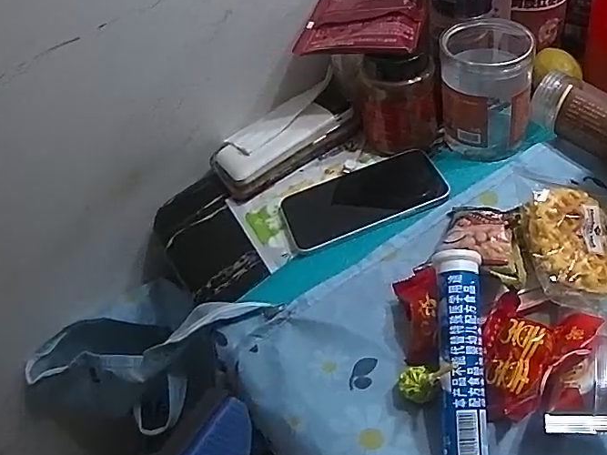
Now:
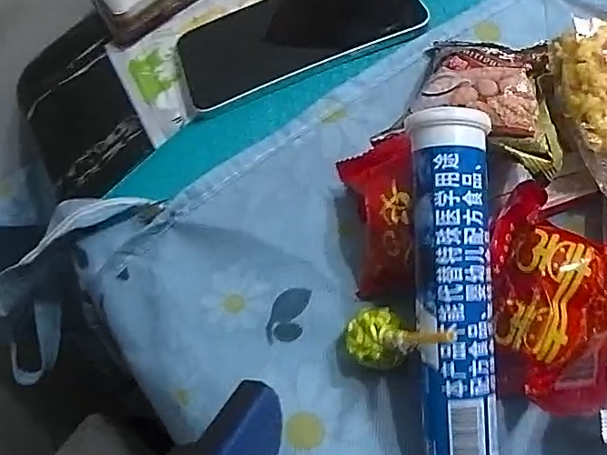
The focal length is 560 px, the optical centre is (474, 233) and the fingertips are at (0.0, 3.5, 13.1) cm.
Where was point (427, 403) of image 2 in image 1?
[444, 413]
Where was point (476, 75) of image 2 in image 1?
[475, 230]
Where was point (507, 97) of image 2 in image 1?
[492, 242]
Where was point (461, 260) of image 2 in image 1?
[463, 332]
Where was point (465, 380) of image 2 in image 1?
[466, 398]
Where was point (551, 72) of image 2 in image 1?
[521, 225]
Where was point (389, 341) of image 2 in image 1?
[425, 380]
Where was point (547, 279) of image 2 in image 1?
[516, 347]
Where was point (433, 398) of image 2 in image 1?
[448, 409]
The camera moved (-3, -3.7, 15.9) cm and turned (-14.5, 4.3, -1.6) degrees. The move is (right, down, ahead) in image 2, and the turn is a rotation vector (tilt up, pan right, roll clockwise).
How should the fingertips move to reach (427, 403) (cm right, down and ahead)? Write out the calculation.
Match in image 1: (444, 413)
Lens distortion: small
Corrected for the turn = (444, 413) rotated by (14.5, -4.3, 1.6) degrees = (401, 265)
Shift in y = 265 - 403 = -138 px
Pixels from centre = 265 - 233 = 32 px
Depth = (focal length · move down - pixels from centre · move ahead) / shift = (560 · (-3.7) - 32 · 15.9) / (-138) = (-2072 - 508.8) / (-138) = -2580.8 / (-138) = 18.7 cm
Right of the camera ≈ -1.6 cm
Down from the camera ≈ 5.9 cm
From the fingertips = (right, down, depth) - fingertips = (-1.6, 5.9, 18.7) - (0.0, 3.5, 13.1) = (-1.6, 2.4, 5.6) cm
Between the fingers? no
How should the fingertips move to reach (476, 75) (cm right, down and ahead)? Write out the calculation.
Match in image 1: (475, 230)
Lens distortion: small
Corrected for the turn = (475, 230) rotated by (14.5, -4.3, 1.6) degrees = (434, 84)
Shift in x = 434 - 476 = -42 px
Pixels from centre = 434 - 474 = -40 px
Depth = (focal length · move right - pixels from centre · move ahead) / shift = (560 · (-3) - (-40) · 15.9) / (-42) = (-1680 - (-636)) / (-42) = -1044 / (-42) = 24.9 cm
Right of the camera ≈ 0.1 cm
Down from the camera ≈ -7.2 cm
From the fingertips = (right, down, depth) - fingertips = (0.1, -7.2, 24.9) - (0.0, 3.5, 13.1) = (0.1, -10.7, 11.8) cm
Between the fingers? no
